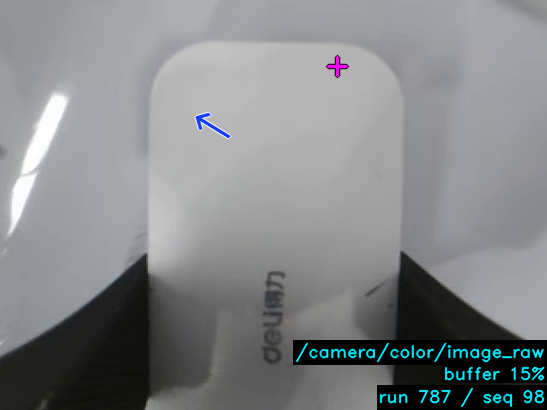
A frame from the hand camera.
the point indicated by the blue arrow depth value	3.9 inches
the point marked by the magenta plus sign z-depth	4.0 inches
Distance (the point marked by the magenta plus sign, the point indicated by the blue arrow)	1.4 inches
